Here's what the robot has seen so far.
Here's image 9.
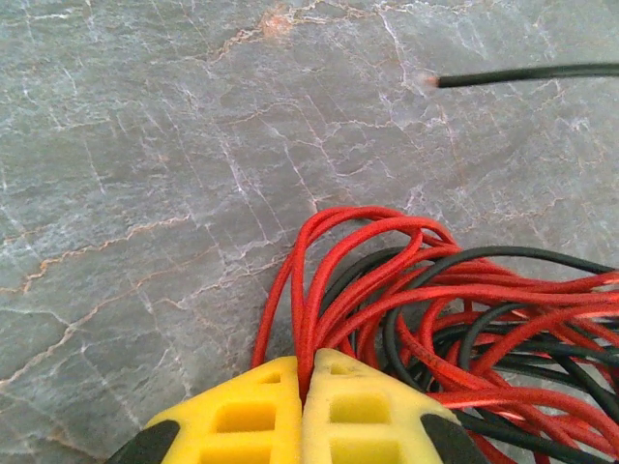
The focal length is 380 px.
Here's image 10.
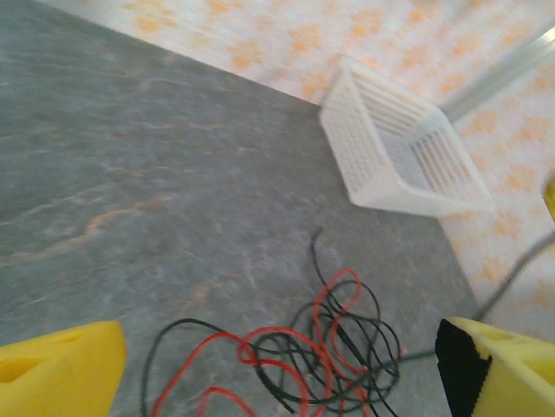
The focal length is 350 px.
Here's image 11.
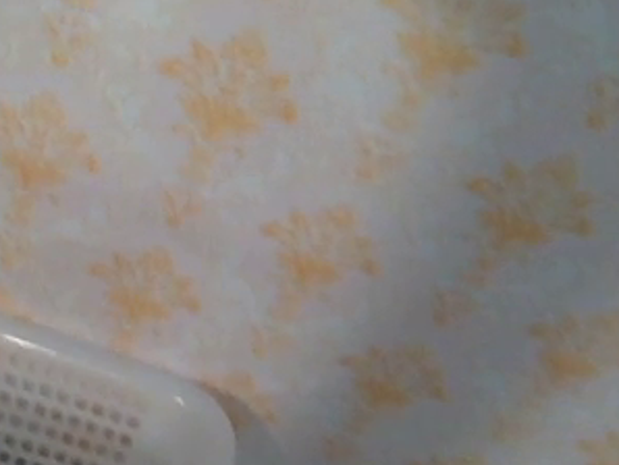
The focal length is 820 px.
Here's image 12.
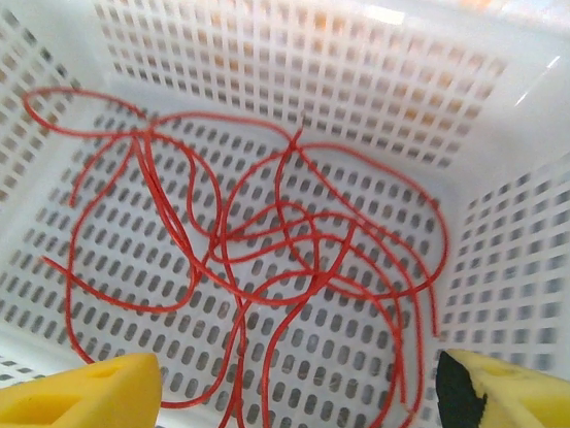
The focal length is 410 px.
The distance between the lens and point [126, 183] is 278 mm.
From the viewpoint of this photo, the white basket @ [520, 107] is 206 mm away.
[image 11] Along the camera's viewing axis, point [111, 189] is 378 mm out.
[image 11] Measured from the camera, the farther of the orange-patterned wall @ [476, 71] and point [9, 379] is point [9, 379].
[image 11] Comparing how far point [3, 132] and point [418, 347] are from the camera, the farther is point [418, 347].
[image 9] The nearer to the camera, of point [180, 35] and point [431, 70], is point [180, 35].
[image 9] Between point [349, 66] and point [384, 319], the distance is 104 mm.
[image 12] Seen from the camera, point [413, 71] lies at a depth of 220 mm.
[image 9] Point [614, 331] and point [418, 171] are 85 mm apart.
